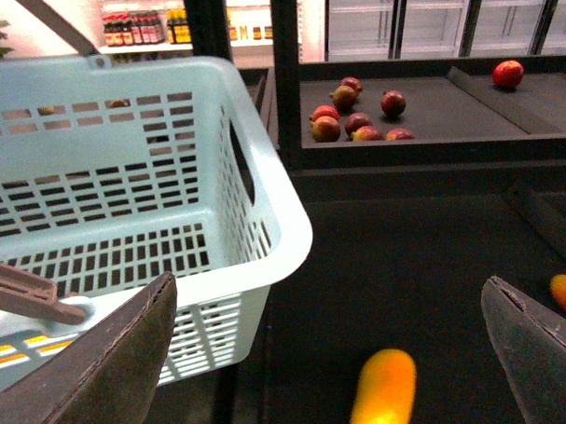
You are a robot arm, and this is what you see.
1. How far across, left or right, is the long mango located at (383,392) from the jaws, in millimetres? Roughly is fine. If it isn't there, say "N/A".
Right: 82 mm.
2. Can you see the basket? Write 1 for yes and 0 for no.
1
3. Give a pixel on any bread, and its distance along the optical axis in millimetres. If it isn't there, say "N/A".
N/A
